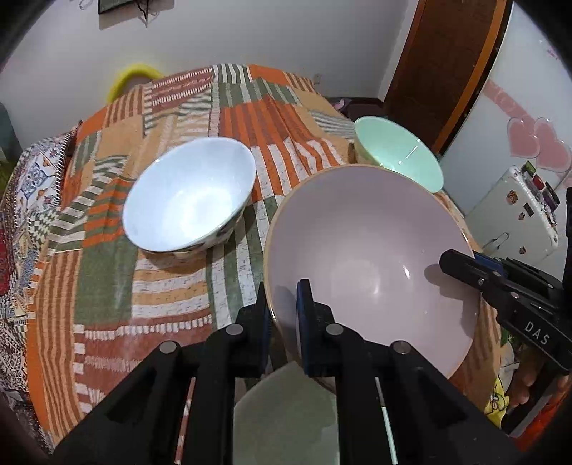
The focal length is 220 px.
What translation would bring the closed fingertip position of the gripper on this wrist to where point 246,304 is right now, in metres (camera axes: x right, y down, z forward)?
(-0.032, 0.023, 0.035)

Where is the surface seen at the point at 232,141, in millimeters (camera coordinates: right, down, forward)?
(-57, -93, 212)

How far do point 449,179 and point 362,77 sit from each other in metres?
1.242

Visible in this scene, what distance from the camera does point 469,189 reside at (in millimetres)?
925

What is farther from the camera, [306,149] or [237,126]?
[237,126]

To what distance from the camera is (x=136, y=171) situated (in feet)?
0.901

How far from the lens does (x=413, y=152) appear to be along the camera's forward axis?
11.03 inches

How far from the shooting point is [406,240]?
0.166 metres

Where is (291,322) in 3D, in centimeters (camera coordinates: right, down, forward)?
(0.2, 4.4, 10.0)

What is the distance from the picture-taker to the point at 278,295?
0.105 meters

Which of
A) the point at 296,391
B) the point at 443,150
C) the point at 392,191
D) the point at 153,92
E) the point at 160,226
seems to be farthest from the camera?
the point at 443,150

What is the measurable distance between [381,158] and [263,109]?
23.2cm

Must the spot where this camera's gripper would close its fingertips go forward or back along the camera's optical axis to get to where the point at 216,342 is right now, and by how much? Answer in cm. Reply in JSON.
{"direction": "back", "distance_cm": 6.2}

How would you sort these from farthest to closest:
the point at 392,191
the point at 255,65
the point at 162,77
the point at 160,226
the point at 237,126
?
the point at 162,77
the point at 255,65
the point at 237,126
the point at 160,226
the point at 392,191

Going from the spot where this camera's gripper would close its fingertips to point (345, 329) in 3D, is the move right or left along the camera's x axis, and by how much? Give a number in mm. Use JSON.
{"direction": "right", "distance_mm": 22}

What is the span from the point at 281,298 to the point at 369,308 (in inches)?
3.21

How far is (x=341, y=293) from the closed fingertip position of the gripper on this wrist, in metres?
0.048

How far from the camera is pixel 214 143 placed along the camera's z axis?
220mm

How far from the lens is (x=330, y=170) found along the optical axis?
0.495ft

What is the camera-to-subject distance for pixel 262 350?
0.071 meters

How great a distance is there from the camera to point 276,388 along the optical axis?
0.412 feet

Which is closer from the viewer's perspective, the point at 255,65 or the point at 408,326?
the point at 408,326

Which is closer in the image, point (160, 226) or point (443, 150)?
point (160, 226)

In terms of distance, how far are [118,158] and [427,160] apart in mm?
565

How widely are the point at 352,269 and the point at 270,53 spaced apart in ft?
4.889

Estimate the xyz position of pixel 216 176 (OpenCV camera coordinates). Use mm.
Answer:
(-80, -61, 234)

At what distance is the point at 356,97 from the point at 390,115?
38.6 cm
